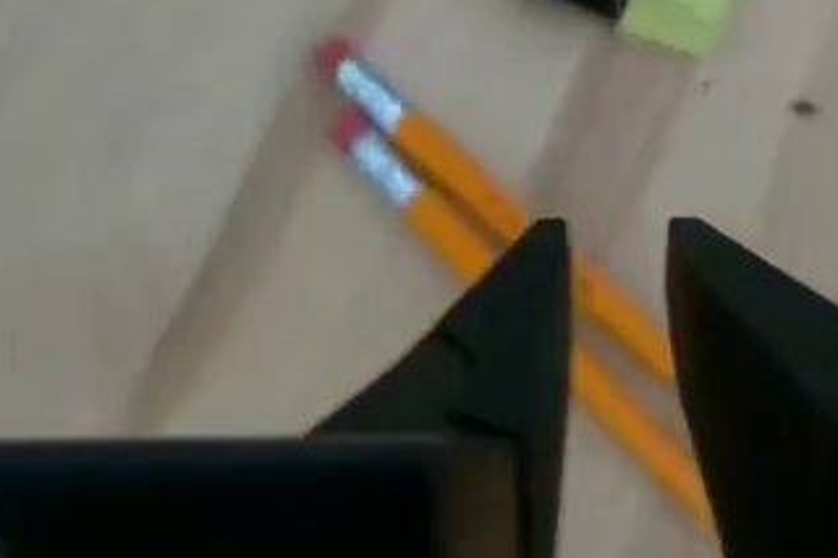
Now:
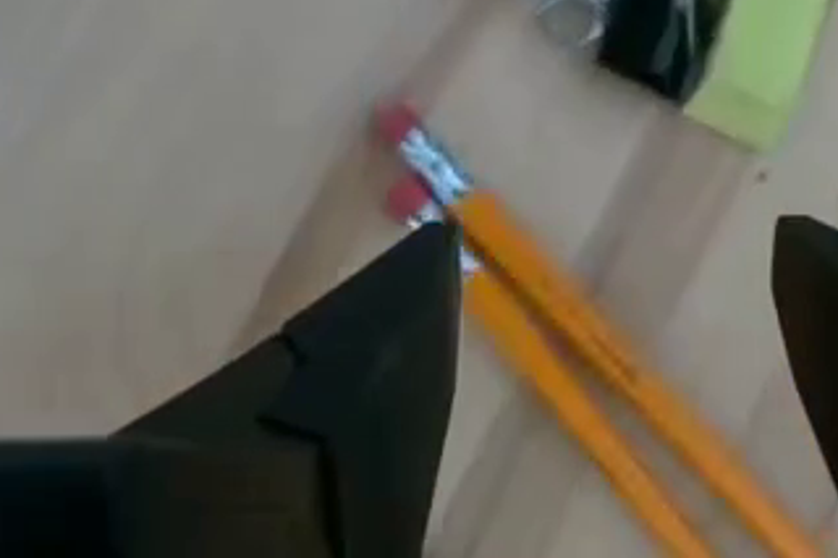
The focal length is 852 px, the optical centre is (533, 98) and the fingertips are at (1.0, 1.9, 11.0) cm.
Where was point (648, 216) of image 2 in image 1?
[593, 130]
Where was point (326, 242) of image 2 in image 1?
[278, 174]
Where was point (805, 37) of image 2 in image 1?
out of view
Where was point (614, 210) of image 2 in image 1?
[560, 127]
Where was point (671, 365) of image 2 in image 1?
[625, 272]
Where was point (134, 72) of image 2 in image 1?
[78, 33]
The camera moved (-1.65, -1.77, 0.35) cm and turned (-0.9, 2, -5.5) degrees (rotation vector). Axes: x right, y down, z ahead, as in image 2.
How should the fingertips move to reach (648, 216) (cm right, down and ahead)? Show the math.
Match in image 1: (593, 130)
Lens distortion: small
Without the rotation = (593, 130) rotated by (0.9, -2, 5.5) degrees = (561, 121)
Shift in y = 121 − 216 = -95 px
Pixels from centre = 121 − 98 = 23 px
Depth = (focal length × move down − pixels from centre × move ahead) ÷ shift = (852 × (-1.77) − 23 × 0.35) ÷ (-95) = (-1508.04 − 8.05) ÷ (-95) = -1516.09 ÷ (-95) = 16.0 cm
Right of the camera = (x − centre x) × depth ÷ focal length = (648 − 533) × 16.0 ÷ 852 = 2.2 cm
Down from the camera = (y − centre y) × depth ÷ focal length = (216 − 98) × 16.0 ÷ 852 = 2.2 cm
From the fingertips = (right, down, depth) − fingertips = (2.2, 2.2, 16.0) − (1.0, 1.9, 11.0) = (1.2, 0.3, 5.0) cm
Between the fingers? no
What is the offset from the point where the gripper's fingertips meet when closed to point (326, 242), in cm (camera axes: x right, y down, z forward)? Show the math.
Match in image 1: (278, 174)
Lens distortion: small
Without the rotation = (278, 174) rotated by (0.9, -2, 5.5) degrees = (240, 135)
Shift in y = 135 − 242 = -107 px
Pixels from centre = 135 − 98 = 37 px
Depth = (focal length × move down − pixels from centre × move ahead) ÷ shift = (852 × (-1.77) − 37 × 0.35) ÷ (-107) = (-1508.04 − 12.95) ÷ (-107) = -1520.99 ÷ (-107) = 14.2 cm
Right of the camera = (x − centre x) × depth ÷ focal length = (326 − 533) × 14.2 ÷ 852 = -3.4 cm
Down from the camera = (y − centre y) × depth ÷ focal length = (242 − 98) × 14.2 ÷ 852 = 2.4 cm
From the fingertips = (right, down, depth) − fingertips = (-3.4, 2.4, 14.2) − (1.0, 1.9, 11.0) = (-4.4, 0.5, 3.2) cm
Between the fingers? no
